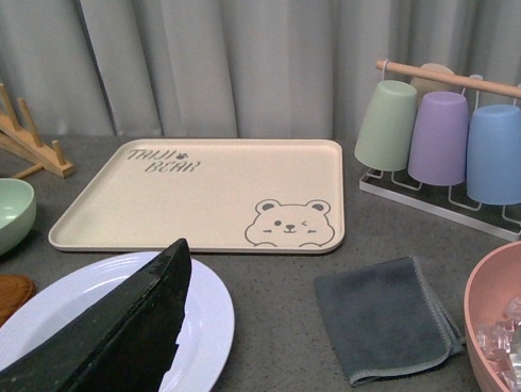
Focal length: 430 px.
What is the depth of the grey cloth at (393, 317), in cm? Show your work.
Physical size: about 12.0 cm
Endpoints: (328, 336), (441, 304)
Size in the image = sqrt((441 - 328)^2 + (336 - 304)^2) = 117 px
Distance from the camera = focal length * physical size / size in the image = 430 * 12.0 / 117 = 44.1 cm
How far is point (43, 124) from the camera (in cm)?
79.9
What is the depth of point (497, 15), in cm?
69.1
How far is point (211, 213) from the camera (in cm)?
59.3
